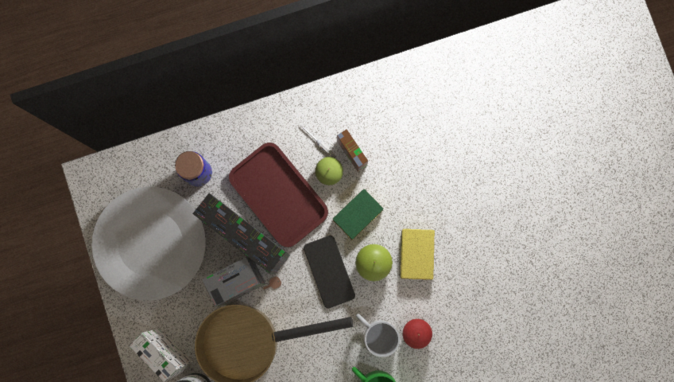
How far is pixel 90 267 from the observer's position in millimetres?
2798

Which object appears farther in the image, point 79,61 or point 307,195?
point 79,61

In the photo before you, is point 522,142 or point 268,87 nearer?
point 522,142

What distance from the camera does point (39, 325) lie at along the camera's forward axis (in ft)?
9.114

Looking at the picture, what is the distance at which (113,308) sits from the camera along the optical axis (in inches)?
76.79

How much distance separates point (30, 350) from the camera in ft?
9.086

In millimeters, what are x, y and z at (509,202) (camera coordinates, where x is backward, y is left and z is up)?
(-1977, -388, -26)

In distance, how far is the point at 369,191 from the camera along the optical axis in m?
1.980

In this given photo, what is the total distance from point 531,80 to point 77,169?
1.047 meters

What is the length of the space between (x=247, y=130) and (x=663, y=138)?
3.087 feet

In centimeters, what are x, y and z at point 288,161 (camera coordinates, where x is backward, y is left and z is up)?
(-196.9, 10.9, 6.7)

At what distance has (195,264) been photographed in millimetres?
1943

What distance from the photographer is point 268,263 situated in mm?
1787

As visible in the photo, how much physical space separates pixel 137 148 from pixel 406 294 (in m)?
0.688

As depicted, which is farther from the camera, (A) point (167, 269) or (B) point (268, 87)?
(B) point (268, 87)

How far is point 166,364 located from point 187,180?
386 mm

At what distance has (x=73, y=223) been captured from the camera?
2.813m
